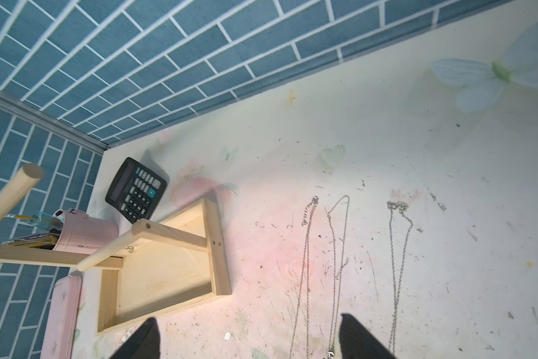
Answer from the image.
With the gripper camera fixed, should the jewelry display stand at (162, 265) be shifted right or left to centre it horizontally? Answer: Right
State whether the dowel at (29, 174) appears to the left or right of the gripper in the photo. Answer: Left
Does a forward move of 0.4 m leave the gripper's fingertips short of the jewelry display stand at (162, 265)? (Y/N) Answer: N
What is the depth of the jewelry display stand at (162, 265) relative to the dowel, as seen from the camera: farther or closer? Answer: Farther
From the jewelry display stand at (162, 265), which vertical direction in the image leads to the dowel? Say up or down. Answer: Up
